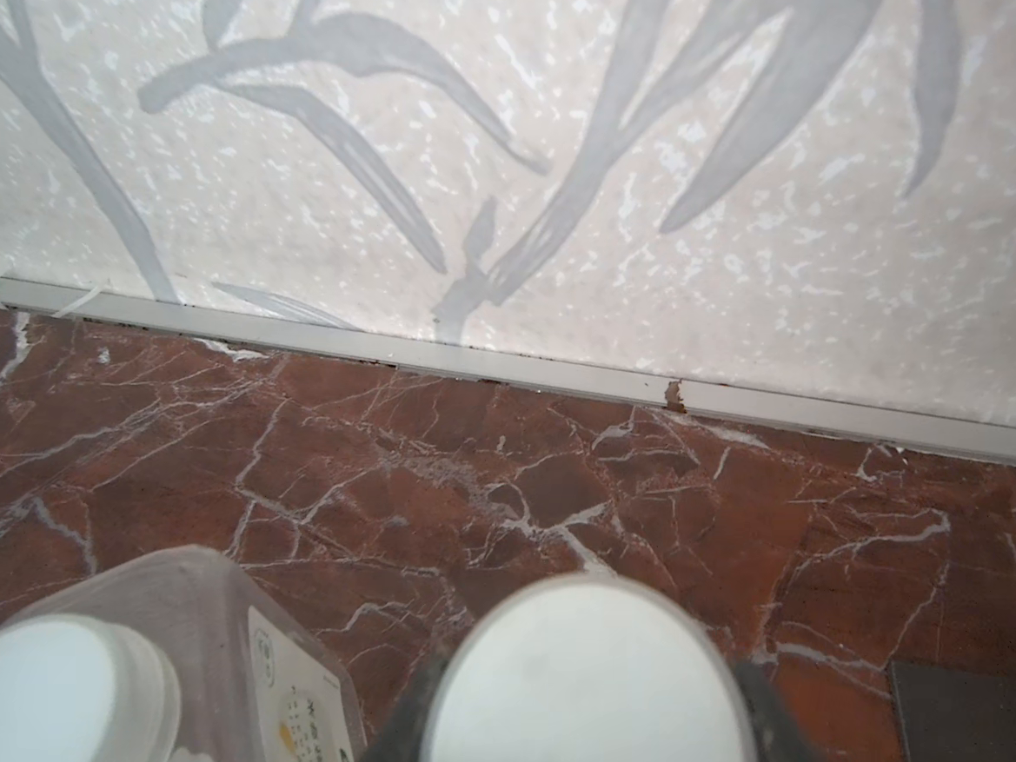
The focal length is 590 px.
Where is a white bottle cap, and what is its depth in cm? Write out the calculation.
Position in the image: (589, 743)
Endpoints: (428, 720), (747, 720)
Apparent size = 747 − 428 = 319 px
True size ≈ 3.8 cm
Depth = focal length × true size / apparent size = 590 × 3.8 / 319 = 7.0 cm
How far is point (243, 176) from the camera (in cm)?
33.0
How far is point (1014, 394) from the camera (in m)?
0.358
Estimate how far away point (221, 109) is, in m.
0.302
